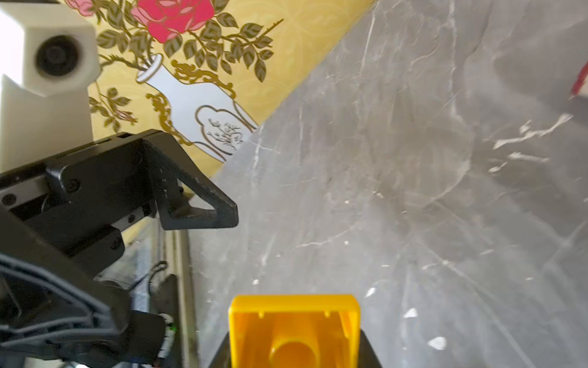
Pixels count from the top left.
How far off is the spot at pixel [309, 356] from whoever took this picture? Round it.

Measured from the camera, the spot at pixel [309, 356] is 8 cm away.

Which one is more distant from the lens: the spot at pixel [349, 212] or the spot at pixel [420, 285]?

Of the two, the spot at pixel [349, 212] and the spot at pixel [420, 285], the farther is the spot at pixel [349, 212].

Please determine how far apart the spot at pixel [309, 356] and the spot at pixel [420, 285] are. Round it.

The actual distance between the spot at pixel [309, 356] and the spot at pixel [420, 285] is close to 24 cm.

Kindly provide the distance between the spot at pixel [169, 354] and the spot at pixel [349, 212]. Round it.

Measured point to point, the spot at pixel [169, 354] and the spot at pixel [349, 212] are 33 cm apart.

